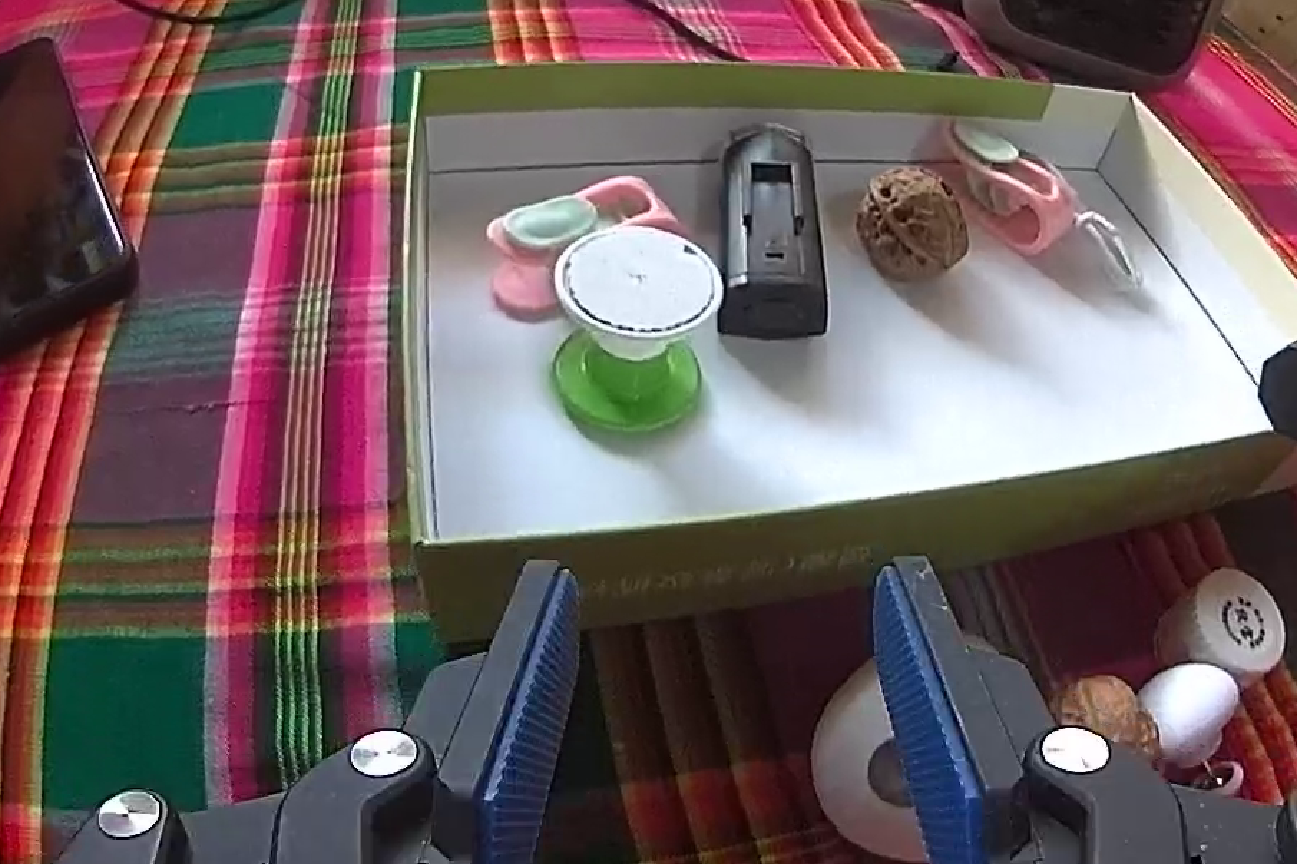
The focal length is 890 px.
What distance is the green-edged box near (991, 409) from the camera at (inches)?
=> 8.5 inches
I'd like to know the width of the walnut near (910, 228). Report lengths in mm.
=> 28 millimeters
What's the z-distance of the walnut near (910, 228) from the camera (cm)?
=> 22.8 centimeters
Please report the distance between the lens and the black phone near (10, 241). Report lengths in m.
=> 0.186 meters
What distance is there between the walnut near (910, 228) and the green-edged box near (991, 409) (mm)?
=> 52 millimeters
